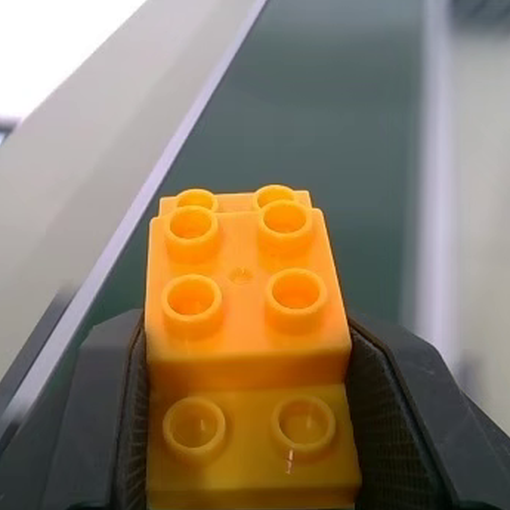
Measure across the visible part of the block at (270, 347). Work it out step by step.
True span ~ 2.9 cm
Edge pixels: (147, 349), (350, 346)
Apparent span = sqrt((350 - 147)**2 + (349 - 346)**2) = 203 px
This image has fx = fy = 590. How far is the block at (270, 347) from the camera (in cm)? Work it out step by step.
Depth = focal length * true span / apparent span = 590 * 2.9 / 203 = 8.4 cm
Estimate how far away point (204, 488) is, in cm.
8.1
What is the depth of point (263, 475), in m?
0.081
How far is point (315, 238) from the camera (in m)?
0.099
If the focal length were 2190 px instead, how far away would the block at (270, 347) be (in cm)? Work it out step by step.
Depth = focal length * true span / apparent span = 2190 * 2.9 / 203 = 31.3 cm
